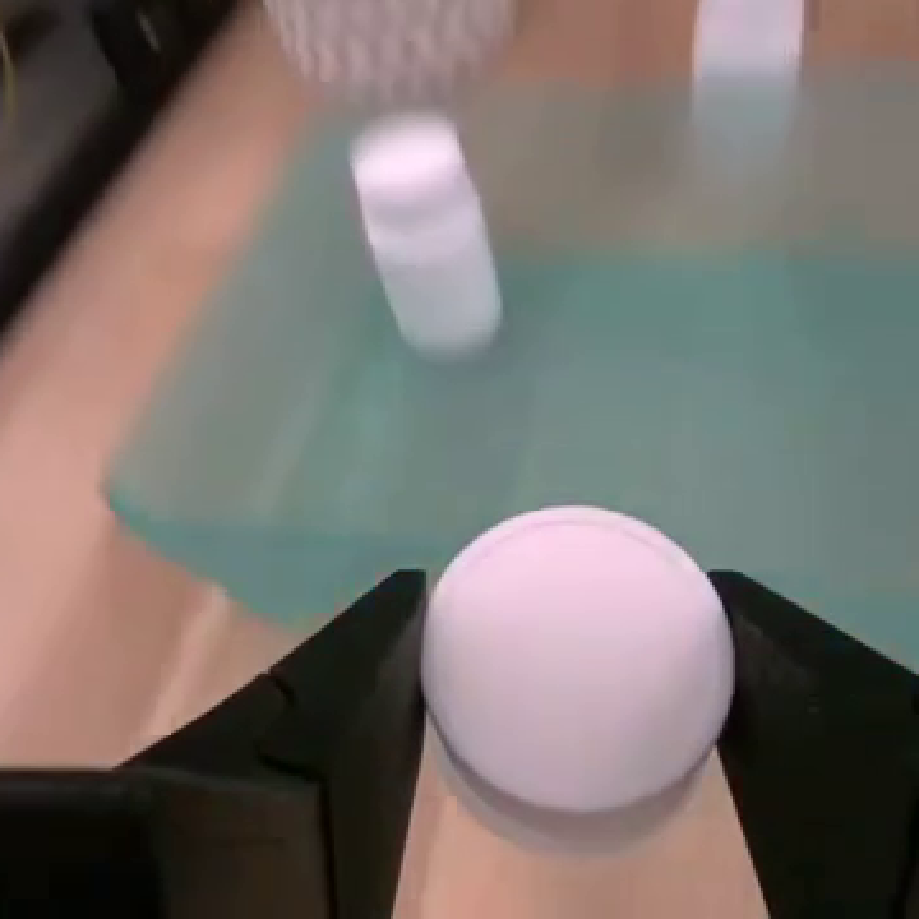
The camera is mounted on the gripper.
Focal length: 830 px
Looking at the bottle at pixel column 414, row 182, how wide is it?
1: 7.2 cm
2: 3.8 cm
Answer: 2: 3.8 cm
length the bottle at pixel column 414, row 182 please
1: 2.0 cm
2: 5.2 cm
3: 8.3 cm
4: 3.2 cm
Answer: 3: 8.3 cm
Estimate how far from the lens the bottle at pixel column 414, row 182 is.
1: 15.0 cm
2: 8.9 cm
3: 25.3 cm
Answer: 3: 25.3 cm
